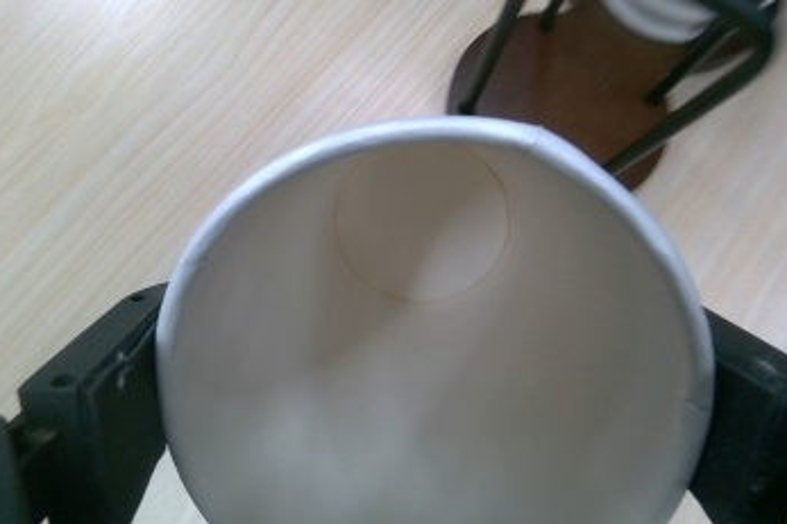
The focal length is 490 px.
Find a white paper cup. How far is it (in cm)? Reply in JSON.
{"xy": [434, 336], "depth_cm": 13.2}
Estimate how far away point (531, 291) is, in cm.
11.0
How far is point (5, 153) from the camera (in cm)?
25.1
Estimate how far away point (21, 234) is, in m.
0.24
